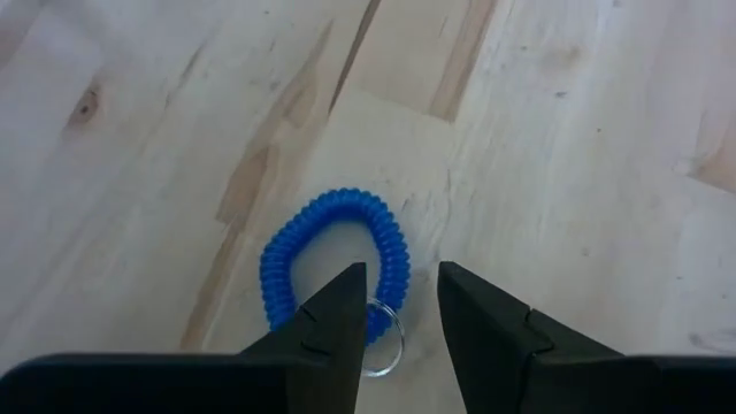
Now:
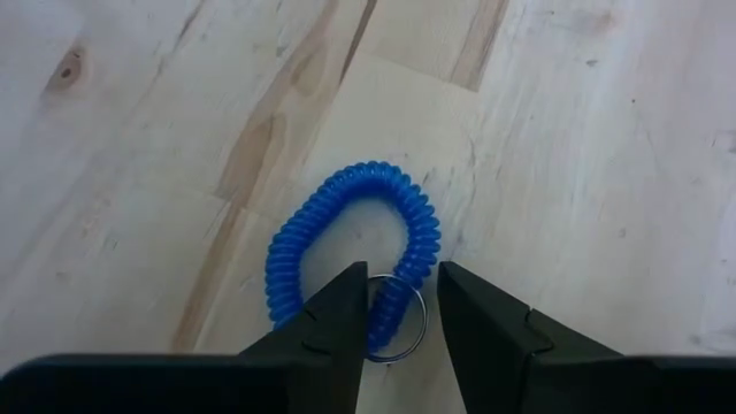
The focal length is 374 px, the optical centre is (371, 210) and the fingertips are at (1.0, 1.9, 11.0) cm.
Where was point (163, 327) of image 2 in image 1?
[170, 335]
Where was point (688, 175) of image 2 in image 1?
[648, 198]
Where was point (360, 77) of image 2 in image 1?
[347, 110]
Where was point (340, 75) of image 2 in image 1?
[329, 108]
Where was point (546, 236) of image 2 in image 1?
[516, 255]
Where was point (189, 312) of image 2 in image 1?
[193, 324]
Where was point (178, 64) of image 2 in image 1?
[183, 100]
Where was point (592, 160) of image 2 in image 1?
[559, 185]
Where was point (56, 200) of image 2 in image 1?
[76, 224]
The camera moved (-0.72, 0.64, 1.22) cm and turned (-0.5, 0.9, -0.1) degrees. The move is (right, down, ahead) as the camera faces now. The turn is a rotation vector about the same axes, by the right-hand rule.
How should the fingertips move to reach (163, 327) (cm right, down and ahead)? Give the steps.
In image 1: (170, 335)
Lens distortion: small
With the camera's turn undone = (170, 335) rotated by (0.5, -0.9, 0.1) degrees = (163, 332)
Parallax in y = 332 - 327 = 5 px, too small to triangulate
Estimated depth ≈ 10.4 cm
Right of the camera = (x - centre x) × depth / focal length = (163 - 371) × 10.4 / 374 = -5.8 cm
Down from the camera = (y - centre y) × depth / focal length = (327 - 210) × 10.4 / 374 = 3.3 cm
Offset = (right, down, depth) - fingertips = (-5.8, 3.3, 10.4) - (1.0, 1.9, 11.0) = (-6.8, 1.4, -0.6) cm
Would closing now pinch that exact spot? no
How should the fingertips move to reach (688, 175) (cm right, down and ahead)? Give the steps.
In image 1: (648, 198)
Lens distortion: small
With the camera's turn undone = (648, 198) rotated by (0.5, -0.9, 0.1) degrees = (639, 195)
Parallax in x = 639 - 688 = -49 px
Pixels from centre = 639 - 371 = 268 px
Depth = (focal length × move right - pixels from centre × move ahead) / parallax = (374 × (-0.72) - 268 × 1.22) / (-49) = (-269.28 - 326.96) / (-49) = -596.24 / (-49) = 12.2 cm
Right of the camera ≈ 10.5 cm
Down from the camera ≈ -1.2 cm
Offset = (right, down, depth) - fingertips = (10.5, -1.2, 12.2) - (1.0, 1.9, 11.0) = (9.5, -3.1, 1.2) cm
Would closing now pinch that exact spot? no
